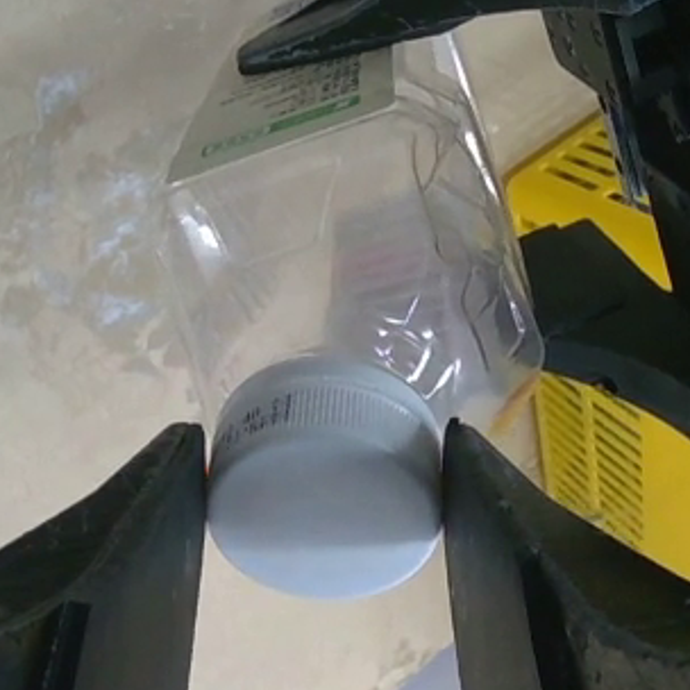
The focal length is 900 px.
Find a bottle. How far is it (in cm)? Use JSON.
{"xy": [341, 255], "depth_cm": 18.1}
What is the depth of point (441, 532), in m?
0.15
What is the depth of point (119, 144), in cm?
36.5
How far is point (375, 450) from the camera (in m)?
0.14
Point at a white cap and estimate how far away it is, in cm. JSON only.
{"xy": [325, 446], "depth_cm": 13.6}
